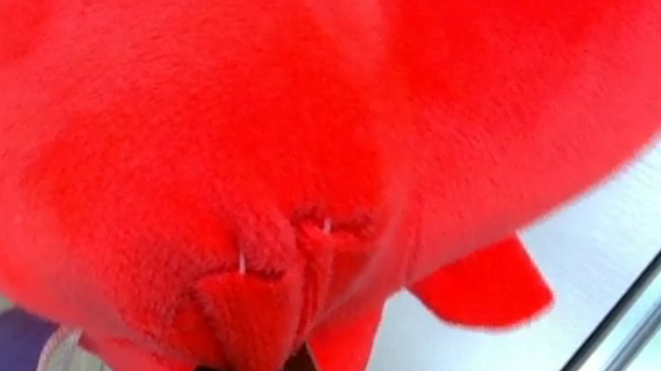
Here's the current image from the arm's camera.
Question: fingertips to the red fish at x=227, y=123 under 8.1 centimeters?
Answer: yes

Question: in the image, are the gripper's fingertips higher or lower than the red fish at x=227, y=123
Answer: lower

